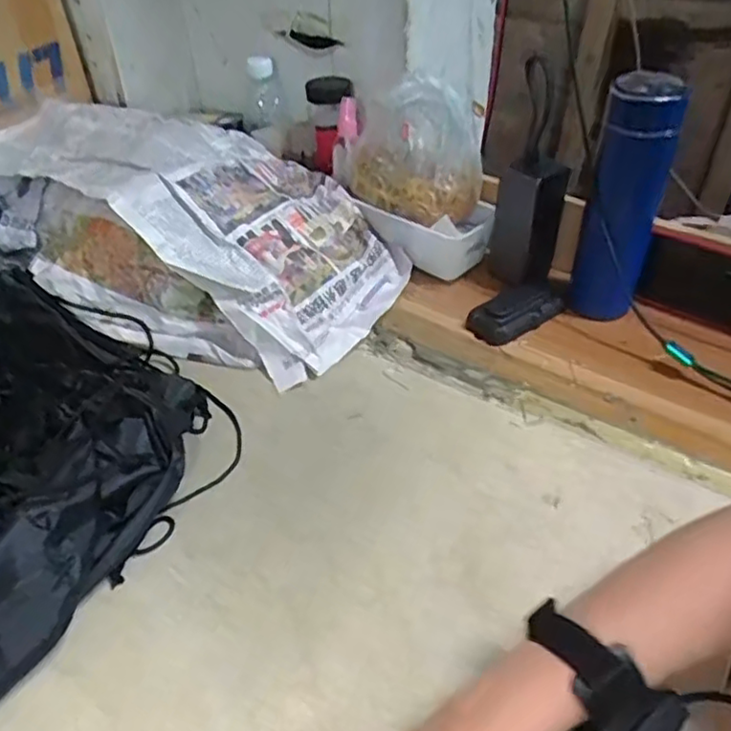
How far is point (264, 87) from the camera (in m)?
0.798
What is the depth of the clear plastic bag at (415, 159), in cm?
71.3
